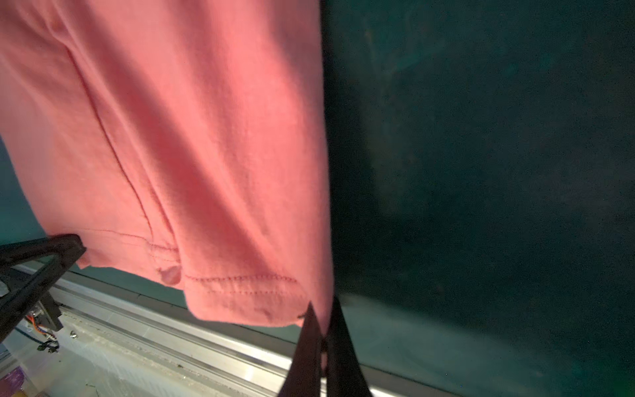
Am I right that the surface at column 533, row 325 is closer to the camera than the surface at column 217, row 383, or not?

yes

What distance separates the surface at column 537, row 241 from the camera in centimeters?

7.2 cm

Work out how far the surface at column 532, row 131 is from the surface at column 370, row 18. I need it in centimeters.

5.6 cm

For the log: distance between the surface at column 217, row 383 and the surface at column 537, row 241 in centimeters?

22.1 cm

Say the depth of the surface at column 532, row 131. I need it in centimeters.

6.3 cm

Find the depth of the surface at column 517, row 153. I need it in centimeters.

6.6 cm

